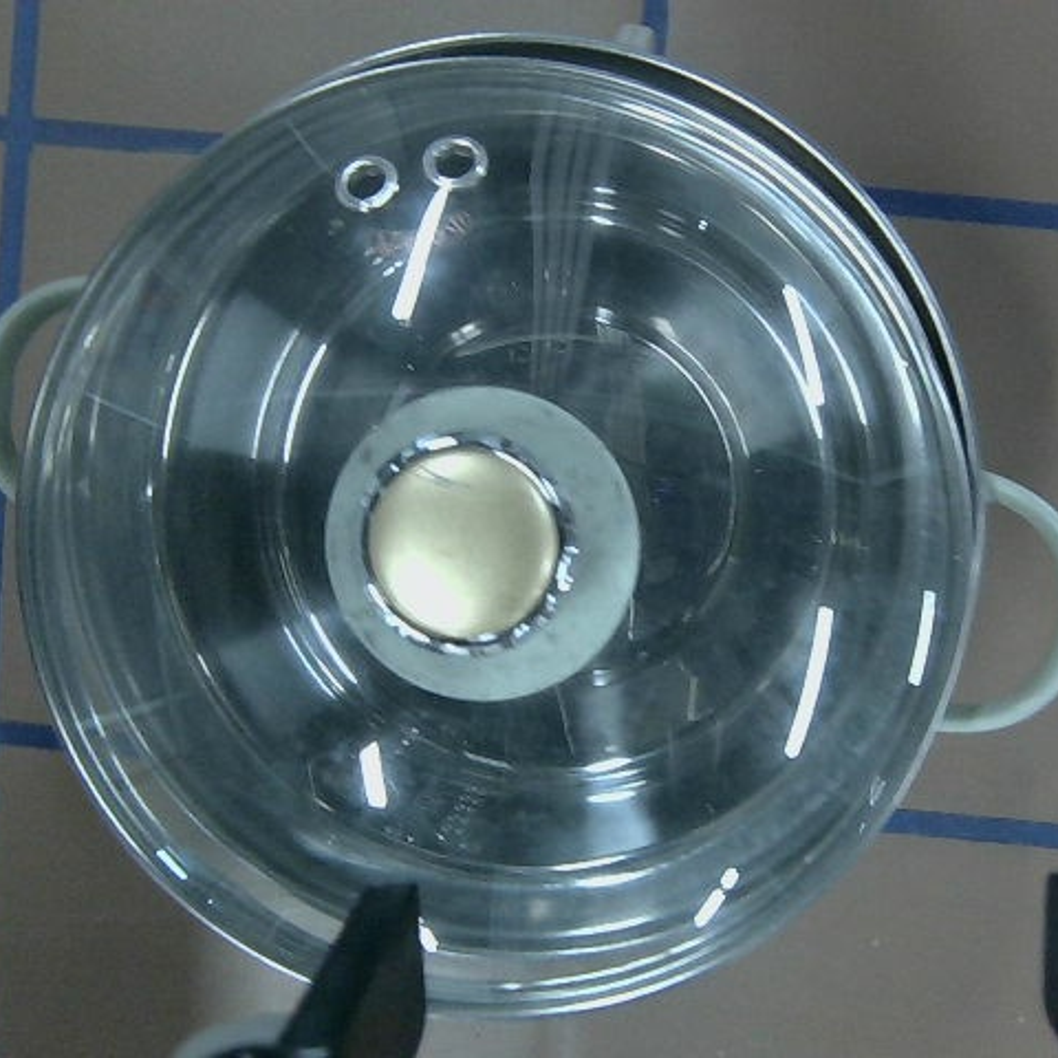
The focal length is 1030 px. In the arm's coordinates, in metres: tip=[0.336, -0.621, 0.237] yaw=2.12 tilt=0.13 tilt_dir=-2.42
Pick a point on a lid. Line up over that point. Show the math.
Lid: pixel (501, 512)
Going straight down, the gripper lands at: (698, 685)
Error right in the image ≈ -0.041 m
Error up in the image ≈ 0.063 m
Image right, in the arm's axes = (cos(yaw), sin(yaw)) = (cos(2.12), sin(2.12)) = (-0.522, 0.853)
Image up, in the arm's axes = (-sin(yaw), cos(yaw)) = (-0.853, -0.522)
Move = error right · image right + error up · image up = -0.041 · (-0.522, 0.853) + 0.063 · (-0.853, -0.522) = (-0.032, -0.068) m
Target = tip + move = (0.336, -0.621) + (-0.032, -0.068) = (0.304, -0.689) m
Length of the move = √((-0.032)² + (-0.068)²) = 0.075 m
Lined up before the move (within 0.02 m)? 0.075 ≥ 0.02, so no
